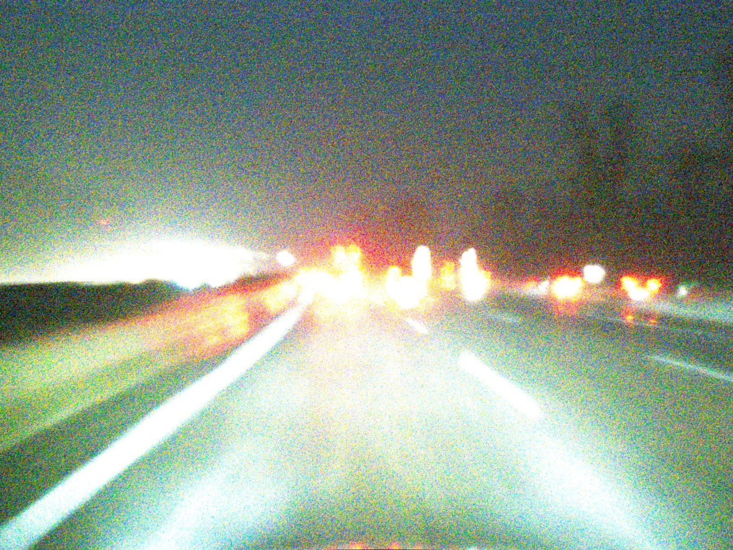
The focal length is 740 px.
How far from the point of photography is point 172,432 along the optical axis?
7135mm

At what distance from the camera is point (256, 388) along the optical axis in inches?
383

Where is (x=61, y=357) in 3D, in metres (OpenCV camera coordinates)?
(-3.25, 0.84, 7.94)

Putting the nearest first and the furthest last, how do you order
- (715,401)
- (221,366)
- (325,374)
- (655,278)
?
(715,401), (325,374), (221,366), (655,278)

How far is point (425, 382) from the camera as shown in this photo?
10066 millimetres

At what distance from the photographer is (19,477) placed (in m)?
5.52

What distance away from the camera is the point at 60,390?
25.4 ft

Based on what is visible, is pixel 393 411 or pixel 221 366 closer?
pixel 393 411

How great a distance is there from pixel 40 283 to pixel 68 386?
420 cm

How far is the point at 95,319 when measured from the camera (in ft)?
34.4

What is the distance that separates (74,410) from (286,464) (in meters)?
3.13

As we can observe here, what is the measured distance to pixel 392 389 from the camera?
966 cm

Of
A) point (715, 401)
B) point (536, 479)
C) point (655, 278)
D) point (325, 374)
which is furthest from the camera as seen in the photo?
point (655, 278)

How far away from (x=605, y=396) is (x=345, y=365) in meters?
4.40

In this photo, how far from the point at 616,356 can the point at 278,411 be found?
26.5 ft

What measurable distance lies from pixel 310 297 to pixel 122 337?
74.4ft

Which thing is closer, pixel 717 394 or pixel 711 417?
pixel 711 417

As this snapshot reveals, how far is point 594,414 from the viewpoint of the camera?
7.87m

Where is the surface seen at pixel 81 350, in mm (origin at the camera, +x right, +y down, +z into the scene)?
(-3254, 824, 8510)

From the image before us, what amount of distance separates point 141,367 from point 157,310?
2.57 meters

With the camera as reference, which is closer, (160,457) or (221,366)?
(160,457)

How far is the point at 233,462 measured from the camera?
5949mm

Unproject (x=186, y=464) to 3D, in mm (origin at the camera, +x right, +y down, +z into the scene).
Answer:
(-1436, 1435, 5922)
